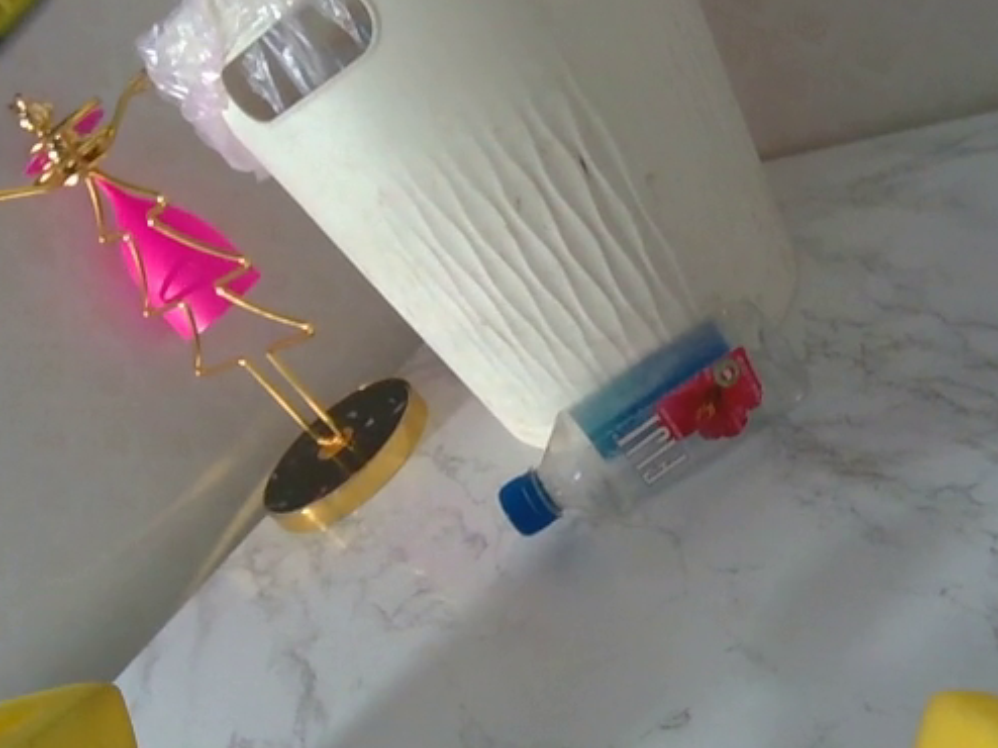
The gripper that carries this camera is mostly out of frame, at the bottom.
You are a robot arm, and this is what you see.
Give the lateral move that would center the gripper on the marble located at (419, 704). Report lengths in m.
0.053 metres left.
How far must the end effector move forward until its tips are level with the marble located at (419, 704) (m)?
0.232 metres.
Side offset from my fingertips to the blue cap located at (530, 506) (m)?
0.002 metres right.
